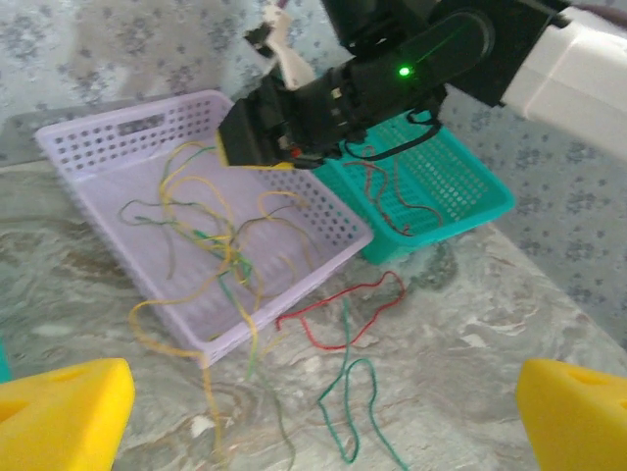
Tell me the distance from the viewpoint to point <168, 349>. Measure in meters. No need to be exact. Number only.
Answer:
0.40
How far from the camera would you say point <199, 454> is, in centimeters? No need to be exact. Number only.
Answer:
35
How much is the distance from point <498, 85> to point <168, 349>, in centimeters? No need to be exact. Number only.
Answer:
38
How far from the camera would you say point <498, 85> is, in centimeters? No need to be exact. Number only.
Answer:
24
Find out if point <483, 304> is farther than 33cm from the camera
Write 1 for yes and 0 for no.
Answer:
1
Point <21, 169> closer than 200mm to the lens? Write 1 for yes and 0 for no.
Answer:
0
